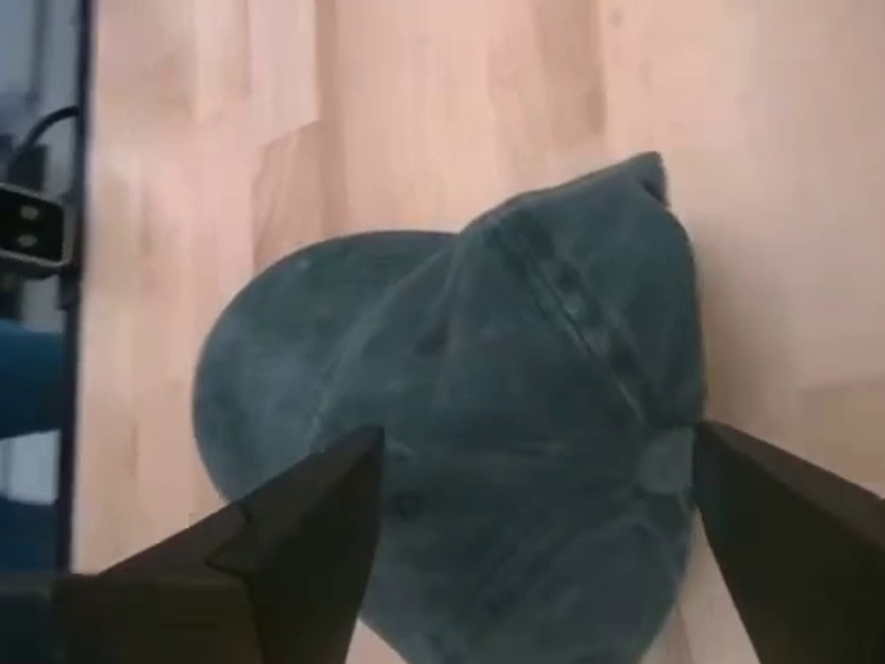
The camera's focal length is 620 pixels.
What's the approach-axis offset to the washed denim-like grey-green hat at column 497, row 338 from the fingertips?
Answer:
The along-axis distance from the fingertips to the washed denim-like grey-green hat at column 497, row 338 works out to 3.6 cm.
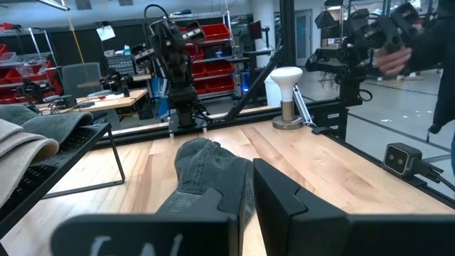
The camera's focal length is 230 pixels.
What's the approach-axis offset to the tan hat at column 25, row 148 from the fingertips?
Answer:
The along-axis distance from the fingertips to the tan hat at column 25, row 148 works out to 9.6 cm.
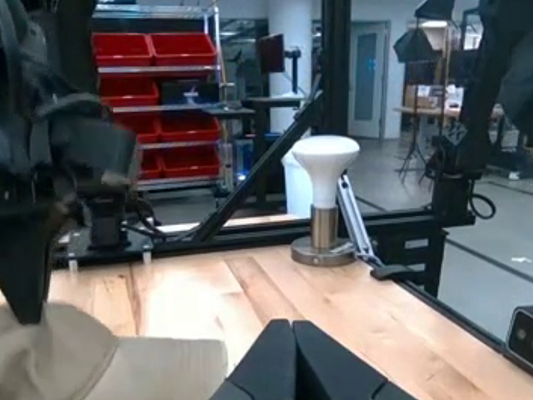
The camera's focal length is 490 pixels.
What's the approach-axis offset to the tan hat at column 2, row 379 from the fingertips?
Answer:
The along-axis distance from the fingertips to the tan hat at column 2, row 379 works out to 13.7 cm.
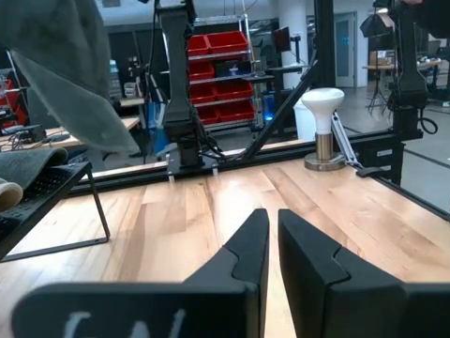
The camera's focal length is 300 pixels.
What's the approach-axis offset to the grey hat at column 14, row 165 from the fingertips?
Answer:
The along-axis distance from the fingertips to the grey hat at column 14, row 165 works out to 23.1 cm.
